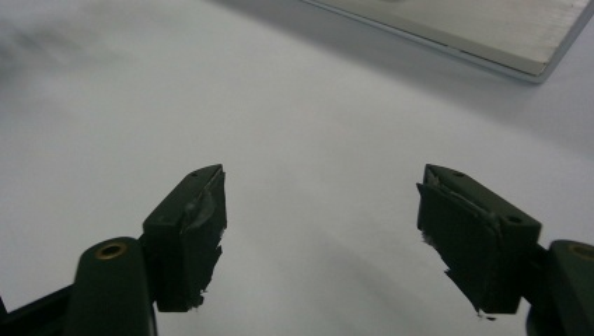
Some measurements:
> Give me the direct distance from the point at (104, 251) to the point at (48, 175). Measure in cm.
20
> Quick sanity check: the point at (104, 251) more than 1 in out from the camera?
yes
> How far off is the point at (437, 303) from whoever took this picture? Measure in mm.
139
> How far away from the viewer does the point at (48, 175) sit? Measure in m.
0.21
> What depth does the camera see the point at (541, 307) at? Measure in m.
0.06
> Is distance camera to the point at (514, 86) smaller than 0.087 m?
no
